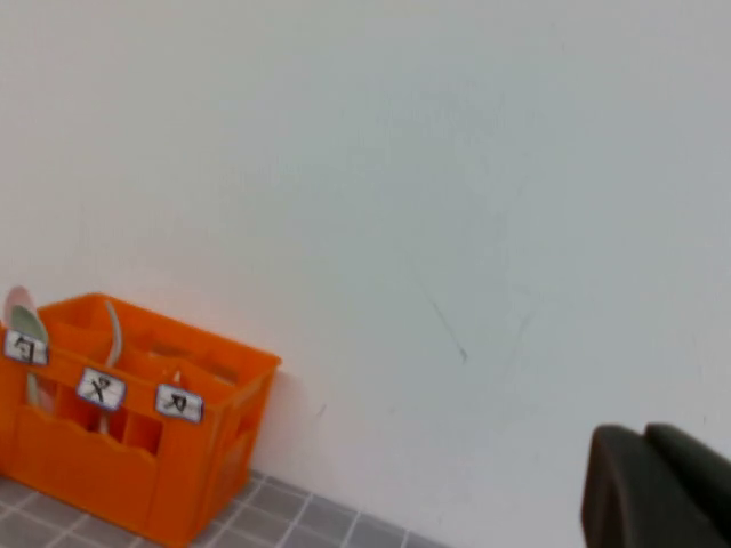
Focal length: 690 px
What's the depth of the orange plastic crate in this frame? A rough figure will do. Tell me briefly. Relative to the camera, the orange plastic crate sits at a depth of 51 centimeters.
